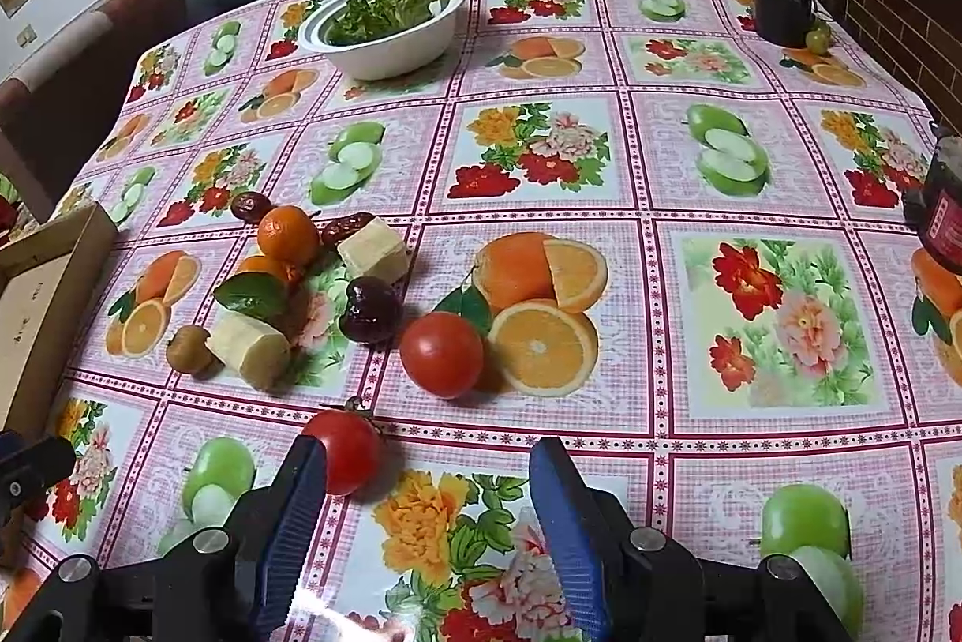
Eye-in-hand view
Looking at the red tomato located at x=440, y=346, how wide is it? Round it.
My estimate is 3 centimetres.
